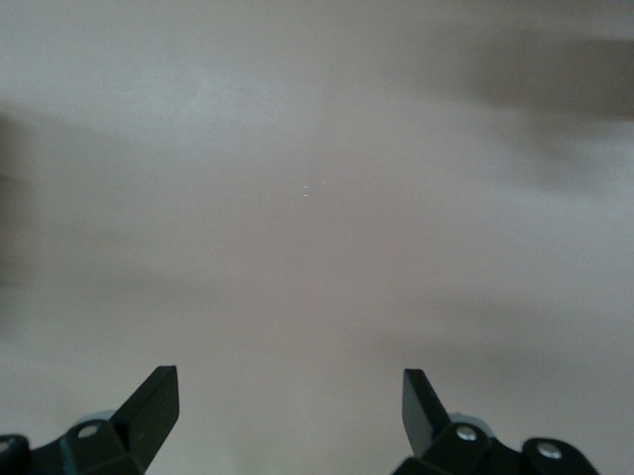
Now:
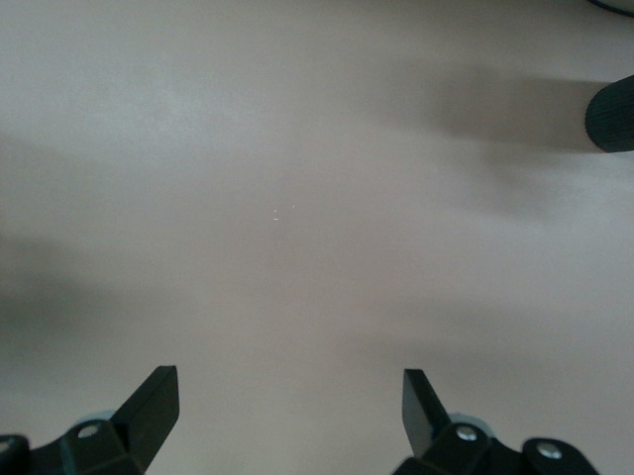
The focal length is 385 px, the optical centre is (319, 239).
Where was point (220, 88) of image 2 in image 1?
[250, 61]
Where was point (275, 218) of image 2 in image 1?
[306, 194]
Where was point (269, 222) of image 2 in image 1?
[300, 198]
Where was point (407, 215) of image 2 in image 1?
[443, 190]
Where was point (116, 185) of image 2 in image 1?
[148, 162]
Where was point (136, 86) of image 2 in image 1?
[166, 62]
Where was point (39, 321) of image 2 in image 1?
[77, 296]
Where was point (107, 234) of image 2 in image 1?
[140, 211]
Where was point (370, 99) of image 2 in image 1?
[405, 68]
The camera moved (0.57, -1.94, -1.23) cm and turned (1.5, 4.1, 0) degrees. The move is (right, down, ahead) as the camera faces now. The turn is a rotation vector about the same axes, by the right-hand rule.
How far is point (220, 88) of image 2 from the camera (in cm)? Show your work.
Match in image 1: (250, 61)
Lens distortion: small
Without the rotation = (250, 61) rotated by (-1.5, -4.1, 0) degrees = (222, 70)
Parallax in y = 70 − 88 = -18 px
Pixels from centre = 70 − 239 = -169 px
Depth = (focal length × move down − pixels from centre × move ahead) / parallax = (385 × (-1.94) − (-169) × (-1.23)) / (-18) = (-746.9 − 207.87) / (-18) = -954.77 / (-18) = 53.0 cm
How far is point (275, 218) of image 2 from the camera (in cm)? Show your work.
Match in image 1: (306, 194)
Lens distortion: small
Without the rotation = (306, 194) rotated by (-1.5, -4.1, 0) degrees = (278, 204)
Parallax in y = 204 − 218 = -14 px
Pixels from centre = 204 − 239 = -35 px
Depth = (focal length × move down − pixels from centre × move ahead) / parallax = (385 × (-1.94) − (-35) × (-1.23)) / (-14) = (-746.9 − 43.05) / (-14) = -789.95 / (-14) = 56.4 cm
